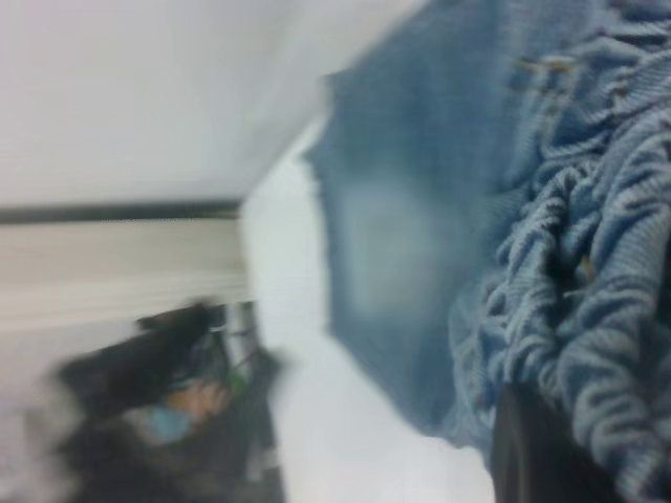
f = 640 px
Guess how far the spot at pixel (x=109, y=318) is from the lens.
89.9 cm
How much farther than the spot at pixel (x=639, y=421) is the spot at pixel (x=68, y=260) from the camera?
76.4 cm
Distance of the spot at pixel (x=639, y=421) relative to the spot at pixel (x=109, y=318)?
87.2 cm
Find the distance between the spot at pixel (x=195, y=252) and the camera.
95.0 cm
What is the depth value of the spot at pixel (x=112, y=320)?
90.3 cm
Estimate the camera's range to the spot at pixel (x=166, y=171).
77.5 cm
